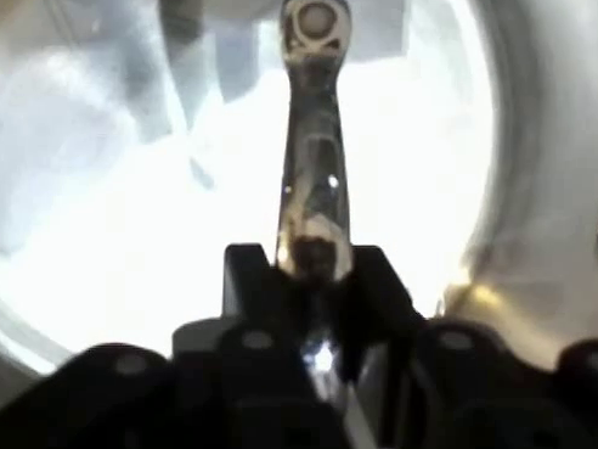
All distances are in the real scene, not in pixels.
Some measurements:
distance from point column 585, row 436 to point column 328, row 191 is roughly 74 mm
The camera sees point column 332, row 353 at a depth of 161 mm.
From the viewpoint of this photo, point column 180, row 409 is 120 mm away.
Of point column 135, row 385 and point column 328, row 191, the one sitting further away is point column 328, row 191.
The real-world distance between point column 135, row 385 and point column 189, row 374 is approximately 15 mm.
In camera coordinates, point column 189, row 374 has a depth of 127 mm.
